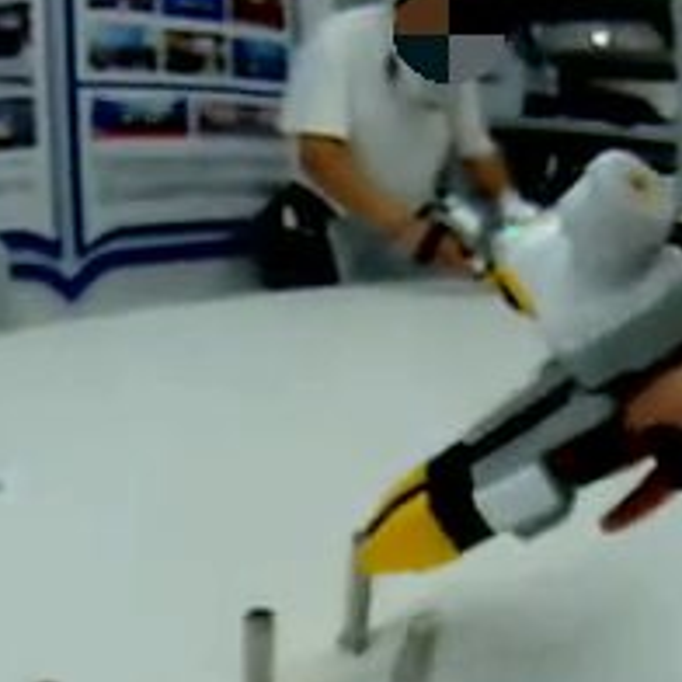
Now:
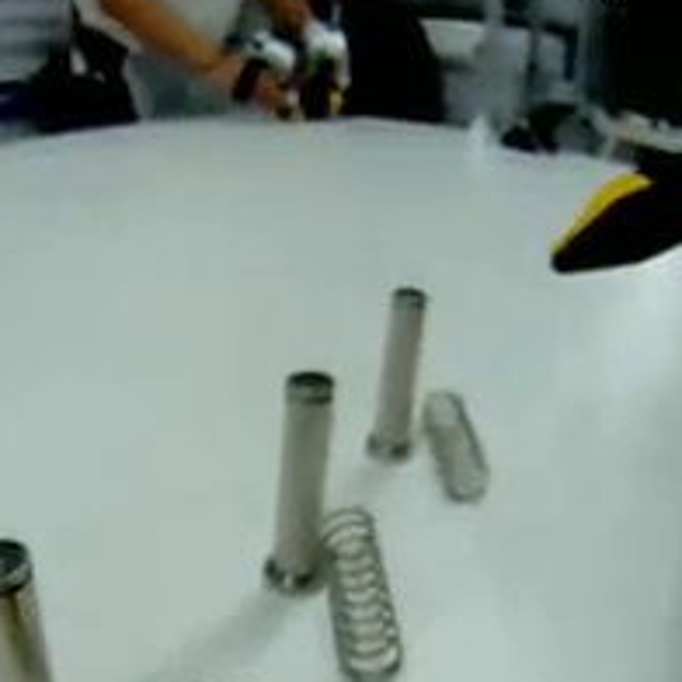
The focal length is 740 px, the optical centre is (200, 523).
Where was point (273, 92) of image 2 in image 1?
[456, 257]
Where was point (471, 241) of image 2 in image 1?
hidden
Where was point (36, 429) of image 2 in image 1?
[139, 600]
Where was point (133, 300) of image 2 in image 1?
[250, 498]
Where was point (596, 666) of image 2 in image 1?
out of view
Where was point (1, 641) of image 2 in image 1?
out of view
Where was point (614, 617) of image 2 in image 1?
out of view
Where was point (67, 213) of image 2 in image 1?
[234, 397]
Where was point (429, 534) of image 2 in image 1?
out of view
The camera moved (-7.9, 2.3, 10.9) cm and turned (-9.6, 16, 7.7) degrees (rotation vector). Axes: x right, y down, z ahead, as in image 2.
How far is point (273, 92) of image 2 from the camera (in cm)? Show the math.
In image 1: (456, 257)
Lens distortion: too large to triangulate
Depth by eye ≈ 123.5 cm
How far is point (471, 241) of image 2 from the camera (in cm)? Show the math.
In image 1: hidden, so can't triangulate
Depth by eye ≈ 52.3 cm
